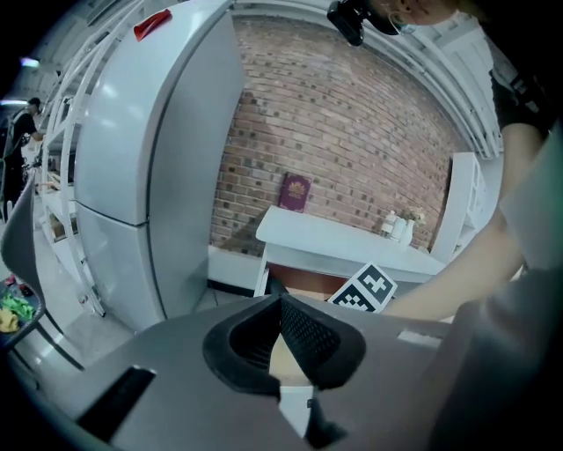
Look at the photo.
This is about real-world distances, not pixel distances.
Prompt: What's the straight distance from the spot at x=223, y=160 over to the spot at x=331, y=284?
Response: Approx. 884 millimetres.

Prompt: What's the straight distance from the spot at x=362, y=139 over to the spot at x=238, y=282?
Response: Approx. 1401 millimetres.

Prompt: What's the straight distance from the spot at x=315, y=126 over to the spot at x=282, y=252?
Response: Approx. 839 millimetres.

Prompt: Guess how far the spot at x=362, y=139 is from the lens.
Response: Approx. 753 millimetres.

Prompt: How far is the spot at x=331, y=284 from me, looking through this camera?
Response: Approx. 410 millimetres.

